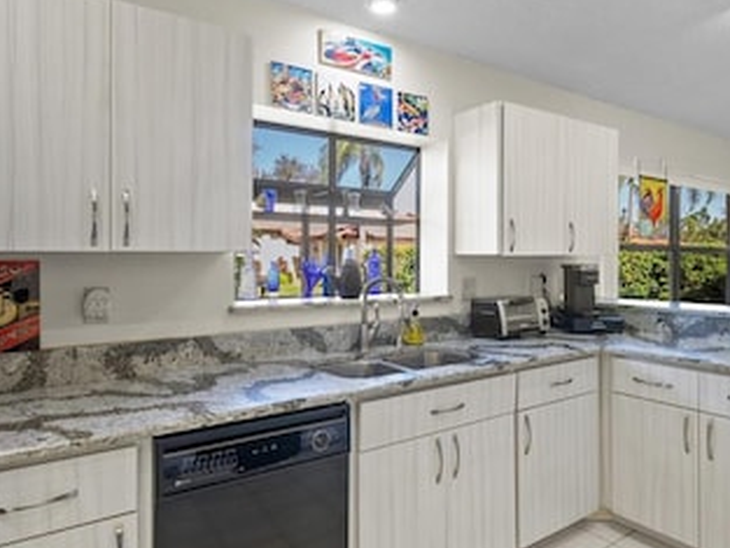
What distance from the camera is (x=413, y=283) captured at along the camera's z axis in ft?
10.3

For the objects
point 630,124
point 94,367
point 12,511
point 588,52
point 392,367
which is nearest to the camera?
point 12,511

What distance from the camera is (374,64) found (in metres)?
2.71

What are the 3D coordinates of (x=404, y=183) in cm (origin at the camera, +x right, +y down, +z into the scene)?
(23, -54, 313)

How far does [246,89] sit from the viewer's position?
6.61 feet

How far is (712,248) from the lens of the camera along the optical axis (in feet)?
16.7

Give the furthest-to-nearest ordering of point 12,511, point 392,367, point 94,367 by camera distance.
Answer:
point 392,367 > point 94,367 > point 12,511

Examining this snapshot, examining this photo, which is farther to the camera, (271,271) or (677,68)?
(677,68)

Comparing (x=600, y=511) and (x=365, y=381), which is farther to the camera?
(x=600, y=511)

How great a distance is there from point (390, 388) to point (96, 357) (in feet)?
3.56

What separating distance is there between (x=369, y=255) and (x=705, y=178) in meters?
3.61

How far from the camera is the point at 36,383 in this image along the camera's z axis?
1.85m

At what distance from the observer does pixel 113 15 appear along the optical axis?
5.65 ft

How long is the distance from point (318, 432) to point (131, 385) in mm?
703

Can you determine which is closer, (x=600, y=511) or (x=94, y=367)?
(x=94, y=367)

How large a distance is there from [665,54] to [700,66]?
1.36ft

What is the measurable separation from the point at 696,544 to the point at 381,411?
65.7 inches

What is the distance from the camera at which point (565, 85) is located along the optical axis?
11.8 feet

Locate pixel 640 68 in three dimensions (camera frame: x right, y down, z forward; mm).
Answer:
(1774, -1327, 3422)

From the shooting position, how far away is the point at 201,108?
191cm

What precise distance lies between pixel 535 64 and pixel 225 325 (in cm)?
241

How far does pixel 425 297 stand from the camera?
298cm

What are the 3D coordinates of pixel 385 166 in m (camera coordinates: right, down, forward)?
(0.12, -0.61, 3.04)
